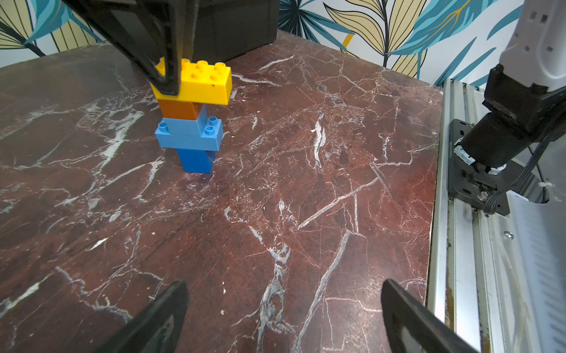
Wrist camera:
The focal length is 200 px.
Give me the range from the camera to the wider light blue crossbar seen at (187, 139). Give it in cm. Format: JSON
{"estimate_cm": 21.4}
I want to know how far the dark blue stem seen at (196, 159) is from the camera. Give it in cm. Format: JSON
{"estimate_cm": 23.8}
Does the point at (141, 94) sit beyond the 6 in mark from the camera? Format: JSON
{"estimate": true}
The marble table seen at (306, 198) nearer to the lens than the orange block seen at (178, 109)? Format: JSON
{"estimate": false}
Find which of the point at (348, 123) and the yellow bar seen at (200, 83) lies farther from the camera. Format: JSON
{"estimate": "point at (348, 123)"}
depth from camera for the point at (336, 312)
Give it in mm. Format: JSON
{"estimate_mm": 180}
